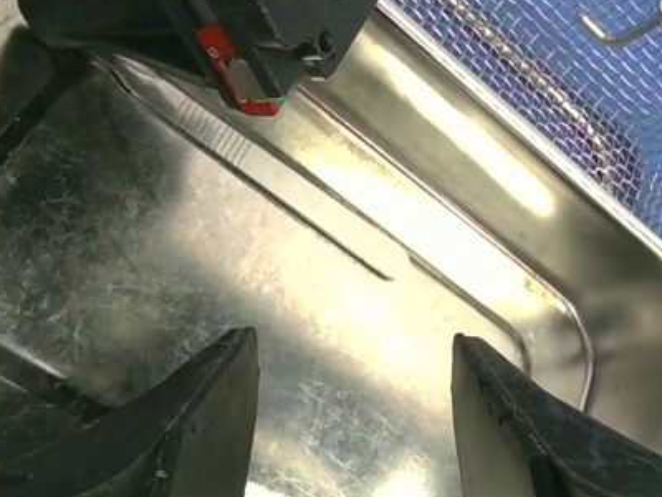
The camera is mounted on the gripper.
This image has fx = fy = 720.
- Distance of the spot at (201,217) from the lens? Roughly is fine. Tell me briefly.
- That's 20cm.
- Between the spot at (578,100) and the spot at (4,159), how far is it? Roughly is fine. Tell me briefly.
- About 22cm.
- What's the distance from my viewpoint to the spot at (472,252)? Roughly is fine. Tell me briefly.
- About 24cm from the camera.
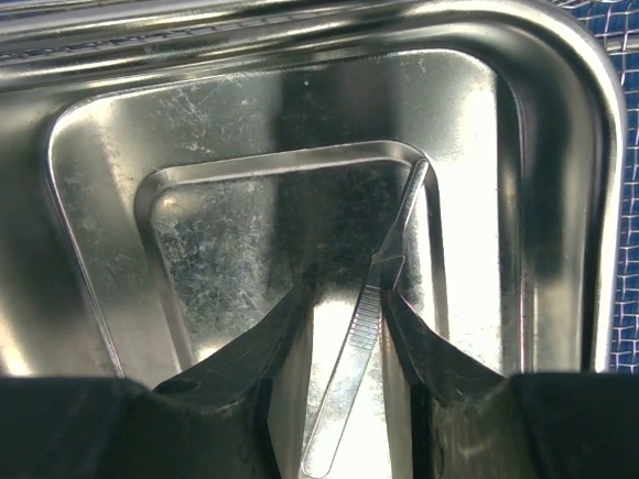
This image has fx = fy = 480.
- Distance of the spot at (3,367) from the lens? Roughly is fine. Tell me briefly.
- That's 13cm.
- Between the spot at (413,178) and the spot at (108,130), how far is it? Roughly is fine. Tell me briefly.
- About 9cm.
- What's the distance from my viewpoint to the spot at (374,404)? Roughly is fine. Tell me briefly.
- About 17cm from the camera.
